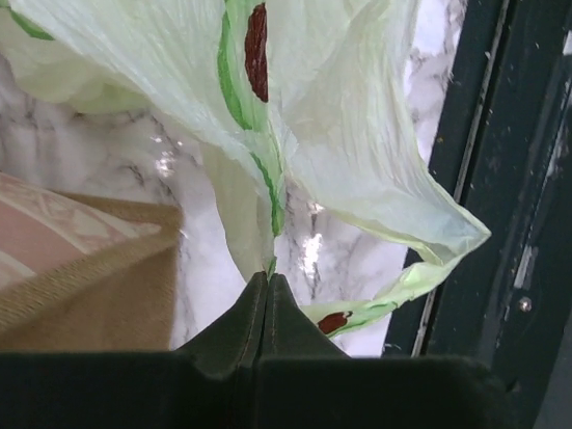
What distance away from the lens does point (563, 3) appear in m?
0.299

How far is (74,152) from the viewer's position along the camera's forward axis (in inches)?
10.40

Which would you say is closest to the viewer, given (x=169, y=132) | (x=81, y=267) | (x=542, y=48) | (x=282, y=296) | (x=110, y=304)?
(x=282, y=296)

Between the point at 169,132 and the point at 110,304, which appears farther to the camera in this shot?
the point at 169,132

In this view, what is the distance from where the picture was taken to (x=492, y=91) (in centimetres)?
30.5

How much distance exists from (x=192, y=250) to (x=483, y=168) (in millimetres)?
229

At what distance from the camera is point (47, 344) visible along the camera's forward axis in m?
0.149

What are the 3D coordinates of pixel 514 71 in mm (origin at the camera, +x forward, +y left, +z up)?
(304, -170, 107)

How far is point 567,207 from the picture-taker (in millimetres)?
326

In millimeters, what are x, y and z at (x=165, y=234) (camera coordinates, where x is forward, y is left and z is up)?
(270, 80, -13)

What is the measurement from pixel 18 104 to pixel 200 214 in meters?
0.131

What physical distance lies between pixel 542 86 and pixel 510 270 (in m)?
0.145

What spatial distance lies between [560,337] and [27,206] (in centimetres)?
40.9

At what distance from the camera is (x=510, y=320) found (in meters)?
0.337

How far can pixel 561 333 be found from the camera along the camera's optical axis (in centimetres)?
34.8

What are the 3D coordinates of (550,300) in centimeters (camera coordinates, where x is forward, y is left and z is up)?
(33.9, -22.6, -7.3)

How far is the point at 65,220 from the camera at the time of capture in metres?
0.190

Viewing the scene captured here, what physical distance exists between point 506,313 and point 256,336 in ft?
1.047

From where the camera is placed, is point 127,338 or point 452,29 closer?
point 127,338

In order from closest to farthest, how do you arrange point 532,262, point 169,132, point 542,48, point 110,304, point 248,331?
1. point 248,331
2. point 110,304
3. point 169,132
4. point 542,48
5. point 532,262

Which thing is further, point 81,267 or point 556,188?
point 556,188

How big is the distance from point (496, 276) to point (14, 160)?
36.4 cm

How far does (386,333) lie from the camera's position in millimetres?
325
